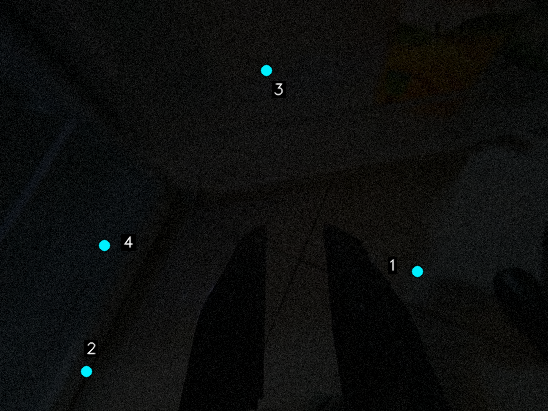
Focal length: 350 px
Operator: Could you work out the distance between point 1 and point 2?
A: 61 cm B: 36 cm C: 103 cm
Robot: A
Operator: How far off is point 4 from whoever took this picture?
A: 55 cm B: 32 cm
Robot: A
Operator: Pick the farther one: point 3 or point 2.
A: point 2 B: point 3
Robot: A
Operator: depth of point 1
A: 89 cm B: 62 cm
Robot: B
